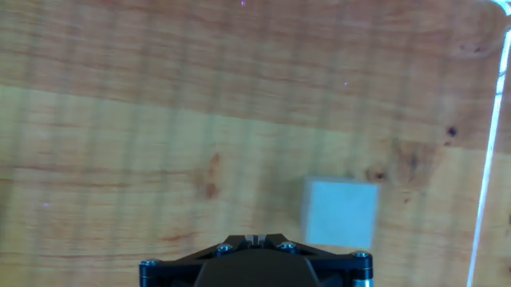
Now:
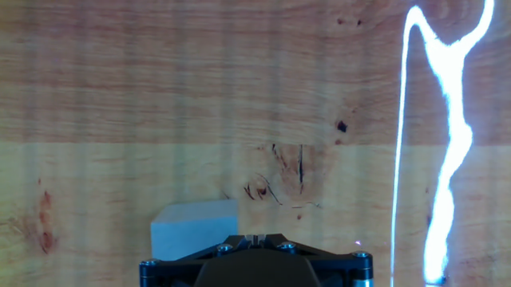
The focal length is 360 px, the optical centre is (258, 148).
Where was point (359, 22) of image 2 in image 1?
[477, 50]
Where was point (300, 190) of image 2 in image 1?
[410, 179]
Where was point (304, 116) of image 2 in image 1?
[423, 120]
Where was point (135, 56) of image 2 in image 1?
[298, 57]
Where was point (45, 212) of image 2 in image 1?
[213, 168]
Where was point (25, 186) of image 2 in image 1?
[203, 147]
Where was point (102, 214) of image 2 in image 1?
[256, 175]
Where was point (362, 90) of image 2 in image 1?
[473, 105]
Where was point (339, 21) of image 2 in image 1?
[461, 47]
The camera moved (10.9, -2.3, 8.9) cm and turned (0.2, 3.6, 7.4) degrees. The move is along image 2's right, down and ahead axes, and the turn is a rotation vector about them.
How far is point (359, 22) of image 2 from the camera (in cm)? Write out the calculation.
Match in image 1: (477, 50)
Lens distortion: small
Without the rotation = (477, 50) rotated by (-0.2, -3.6, -7.4) degrees = (433, 30)
Parallax in x = 433 − 359 = 74 px
Pixels from centre = 433 − 258 = 175 px
Depth = (focal length × move right − pixels from centre × move ahead) ÷ parallax = (360 × 10.9 − 175 × 8.9) ÷ 74 = (3924 − 1557.5) ÷ 74 = 2366.5 ÷ 74 = 32.0 cm
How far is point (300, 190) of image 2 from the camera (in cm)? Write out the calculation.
Match in image 1: (410, 179)
Lens distortion: small
Without the rotation = (410, 179) rotated by (-0.2, -3.6, -7.4) degrees = (387, 162)
Parallax in x = 387 − 300 = 87 px
Pixels from centre = 387 − 258 = 129 px
Depth = (focal length × move right − pixels from centre × move ahead) ÷ parallax = (360 × 10.9 − 129 × 8.9) ÷ 87 = (3924 − 1148.1) ÷ 87 = 2775.9 ÷ 87 = 31.9 cm
